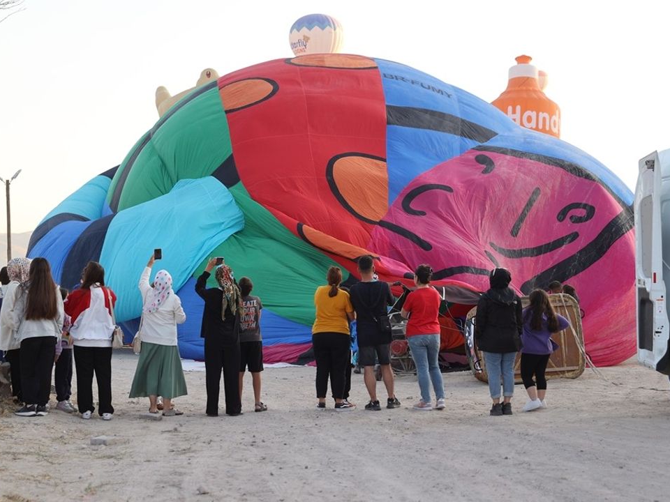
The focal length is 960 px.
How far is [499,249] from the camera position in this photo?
14.7 m

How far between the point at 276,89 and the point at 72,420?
9.61m

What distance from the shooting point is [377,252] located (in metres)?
14.6

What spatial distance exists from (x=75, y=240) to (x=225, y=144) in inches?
135

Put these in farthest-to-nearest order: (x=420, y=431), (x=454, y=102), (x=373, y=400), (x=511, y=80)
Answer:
1. (x=511, y=80)
2. (x=454, y=102)
3. (x=373, y=400)
4. (x=420, y=431)

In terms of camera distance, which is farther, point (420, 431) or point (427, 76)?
point (427, 76)

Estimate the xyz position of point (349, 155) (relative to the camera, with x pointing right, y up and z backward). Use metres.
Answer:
(0.24, 1.58, -15.96)

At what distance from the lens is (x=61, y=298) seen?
865 cm

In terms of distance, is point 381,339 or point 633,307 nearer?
point 381,339

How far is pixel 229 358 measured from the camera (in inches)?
351

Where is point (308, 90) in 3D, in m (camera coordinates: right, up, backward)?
(-0.47, 2.82, -16.79)

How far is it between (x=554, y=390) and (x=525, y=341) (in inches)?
72.8

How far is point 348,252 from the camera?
564 inches

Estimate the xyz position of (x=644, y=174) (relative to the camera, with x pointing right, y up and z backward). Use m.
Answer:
(2.90, 0.72, -9.01)

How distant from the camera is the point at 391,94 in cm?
1701

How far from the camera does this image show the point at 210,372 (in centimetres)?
893

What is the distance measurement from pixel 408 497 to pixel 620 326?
988 cm

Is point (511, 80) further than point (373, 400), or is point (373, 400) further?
point (511, 80)

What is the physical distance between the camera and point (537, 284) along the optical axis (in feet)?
47.7

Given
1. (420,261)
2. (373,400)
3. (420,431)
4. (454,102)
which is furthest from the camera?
(454,102)

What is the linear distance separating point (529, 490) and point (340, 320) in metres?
4.05

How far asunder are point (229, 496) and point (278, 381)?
6.77 meters

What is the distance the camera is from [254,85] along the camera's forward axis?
17096 mm
